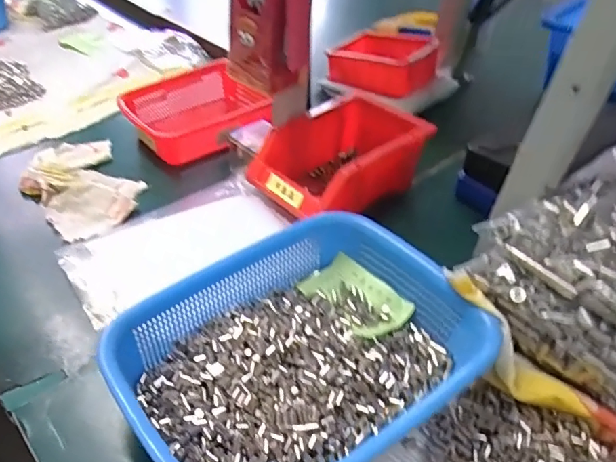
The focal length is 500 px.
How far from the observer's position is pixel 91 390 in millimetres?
398

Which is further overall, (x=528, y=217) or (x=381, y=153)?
(x=381, y=153)

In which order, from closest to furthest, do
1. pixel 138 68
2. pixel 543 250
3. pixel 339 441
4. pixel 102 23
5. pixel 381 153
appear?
pixel 339 441, pixel 543 250, pixel 381 153, pixel 138 68, pixel 102 23

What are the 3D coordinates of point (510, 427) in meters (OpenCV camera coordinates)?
(0.158, 0.159, 0.411)

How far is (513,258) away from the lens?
43.3cm

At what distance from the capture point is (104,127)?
746 mm

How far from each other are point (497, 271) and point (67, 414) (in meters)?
0.37

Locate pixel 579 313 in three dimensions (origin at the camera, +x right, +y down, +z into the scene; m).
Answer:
(0.192, 0.064, 0.395)

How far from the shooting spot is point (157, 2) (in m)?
2.38

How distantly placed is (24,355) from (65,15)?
857 mm

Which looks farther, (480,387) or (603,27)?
(480,387)

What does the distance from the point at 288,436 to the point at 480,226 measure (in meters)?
0.23

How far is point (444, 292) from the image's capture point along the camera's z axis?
454 millimetres

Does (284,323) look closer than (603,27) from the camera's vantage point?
No

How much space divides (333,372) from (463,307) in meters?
0.12

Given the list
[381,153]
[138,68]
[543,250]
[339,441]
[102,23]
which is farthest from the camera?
[102,23]

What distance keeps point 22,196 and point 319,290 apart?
409 millimetres

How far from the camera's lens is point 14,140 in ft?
2.31

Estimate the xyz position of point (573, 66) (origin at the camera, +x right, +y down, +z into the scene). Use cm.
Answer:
(17.6, -10.7, 40.2)

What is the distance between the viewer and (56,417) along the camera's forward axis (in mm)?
377

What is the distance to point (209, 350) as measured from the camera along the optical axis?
409 mm

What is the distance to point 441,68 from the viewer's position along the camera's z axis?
0.85 metres

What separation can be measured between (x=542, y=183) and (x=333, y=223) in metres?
0.17
